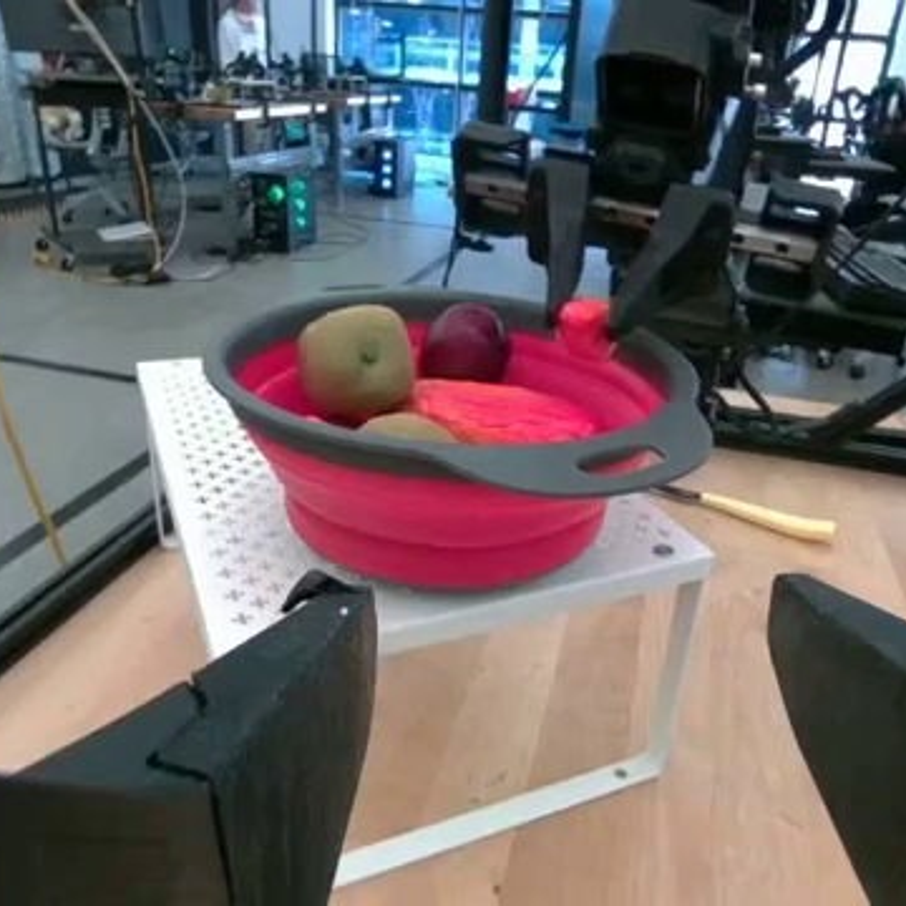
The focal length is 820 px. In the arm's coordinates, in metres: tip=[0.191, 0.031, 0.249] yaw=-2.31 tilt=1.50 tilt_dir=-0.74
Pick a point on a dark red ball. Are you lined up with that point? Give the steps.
Dark red ball: at (471, 338)
Spot straight below the gripper: below the image
Error right in the image ≈ -0.020 m
Error up in the image ≈ 0.285 m
Image right, in the arm's axes = (cos(yaw), sin(yaw)) = (cos(-2.31), sin(-2.31)) = (-0.674, -0.739)
Image up, in the arm's axes = (-sin(yaw), cos(yaw)) = (0.739, -0.674)
Move = error right × image right + error up × image up = -0.020 × (-0.674, -0.739) + 0.285 × (0.739, -0.674) = (0.224, -0.177) m
Goal = tip + move = (0.191, 0.031) + (0.224, -0.177) = (0.415, -0.146) m
Distance to move = √(0.224² + (-0.177)²) = 0.285 m
Lined up (within 0.02 m)? 0.285 ≥ 0.02, so no
